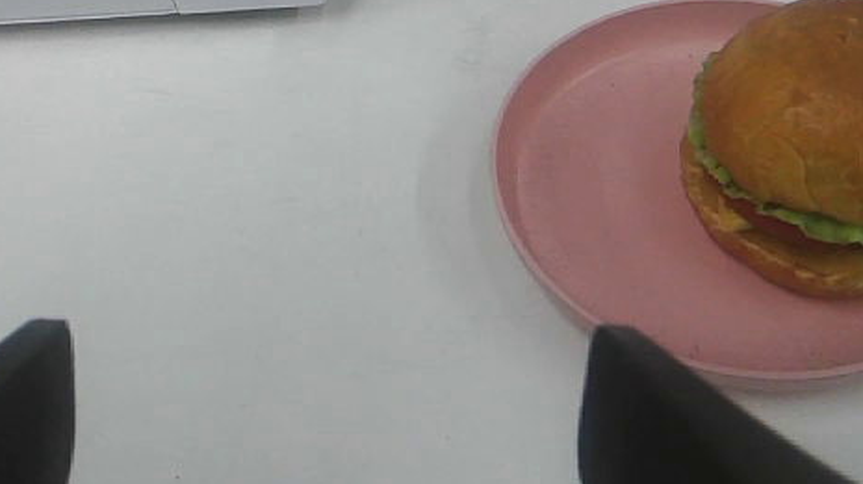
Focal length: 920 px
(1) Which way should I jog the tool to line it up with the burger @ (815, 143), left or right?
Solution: Easy: right.
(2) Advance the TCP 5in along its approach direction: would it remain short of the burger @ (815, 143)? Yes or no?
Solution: yes
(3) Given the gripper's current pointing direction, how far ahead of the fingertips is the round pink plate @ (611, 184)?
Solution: 29.1cm forward.
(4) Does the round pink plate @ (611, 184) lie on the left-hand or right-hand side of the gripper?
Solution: Right, I think.
